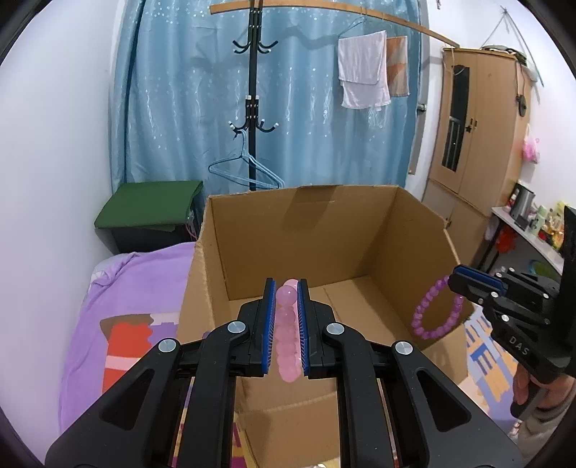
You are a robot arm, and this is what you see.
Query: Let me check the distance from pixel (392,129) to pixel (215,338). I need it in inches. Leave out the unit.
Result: 62.2
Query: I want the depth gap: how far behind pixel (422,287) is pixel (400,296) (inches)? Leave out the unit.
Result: 2.1
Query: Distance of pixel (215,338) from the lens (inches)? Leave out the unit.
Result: 2.6
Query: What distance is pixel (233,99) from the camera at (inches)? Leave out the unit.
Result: 38.2
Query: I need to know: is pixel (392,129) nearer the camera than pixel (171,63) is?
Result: No
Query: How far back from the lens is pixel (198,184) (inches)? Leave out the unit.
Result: 39.7
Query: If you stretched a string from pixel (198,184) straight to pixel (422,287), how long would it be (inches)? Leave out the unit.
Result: 39.7
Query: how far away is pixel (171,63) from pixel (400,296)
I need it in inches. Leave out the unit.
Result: 50.6
